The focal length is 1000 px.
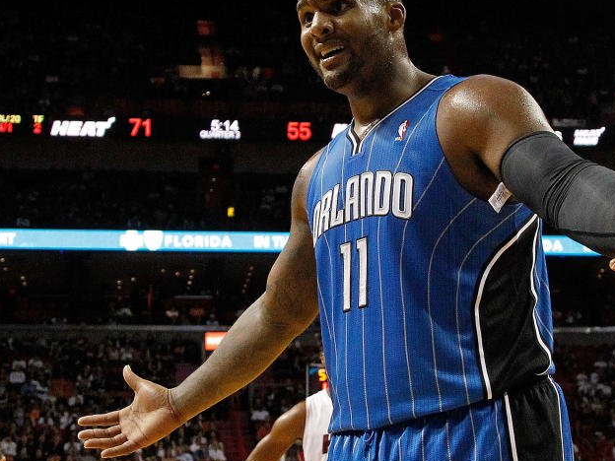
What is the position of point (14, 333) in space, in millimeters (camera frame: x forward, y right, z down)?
(26363, -7754, 2724)

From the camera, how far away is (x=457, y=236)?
85.8 inches

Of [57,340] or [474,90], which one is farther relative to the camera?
[57,340]

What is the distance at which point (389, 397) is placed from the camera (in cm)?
219

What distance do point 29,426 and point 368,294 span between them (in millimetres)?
18761

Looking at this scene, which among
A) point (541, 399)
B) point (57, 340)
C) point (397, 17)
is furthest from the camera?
point (57, 340)

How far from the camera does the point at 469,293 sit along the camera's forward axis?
2156mm

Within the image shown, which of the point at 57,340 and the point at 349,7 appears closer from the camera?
the point at 349,7

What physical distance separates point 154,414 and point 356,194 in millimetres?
890

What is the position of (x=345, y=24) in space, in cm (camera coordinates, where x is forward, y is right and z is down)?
(246, 9, -51)

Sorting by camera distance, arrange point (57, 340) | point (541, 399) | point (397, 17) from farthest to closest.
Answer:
point (57, 340), point (397, 17), point (541, 399)

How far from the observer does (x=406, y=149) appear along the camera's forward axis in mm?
2302

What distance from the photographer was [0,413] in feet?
67.8

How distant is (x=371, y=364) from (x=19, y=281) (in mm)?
31736

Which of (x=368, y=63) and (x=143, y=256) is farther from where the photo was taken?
(x=143, y=256)

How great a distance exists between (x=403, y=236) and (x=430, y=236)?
2.5 inches

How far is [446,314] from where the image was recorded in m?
2.16

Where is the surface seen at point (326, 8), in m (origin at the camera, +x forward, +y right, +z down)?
(2.49, 0.05, -0.56)

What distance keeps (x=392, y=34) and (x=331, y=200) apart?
0.46 m

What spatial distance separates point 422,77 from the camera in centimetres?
256

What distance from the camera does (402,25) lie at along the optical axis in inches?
104

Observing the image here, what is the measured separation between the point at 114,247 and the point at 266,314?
23984 millimetres

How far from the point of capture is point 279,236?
87.8ft
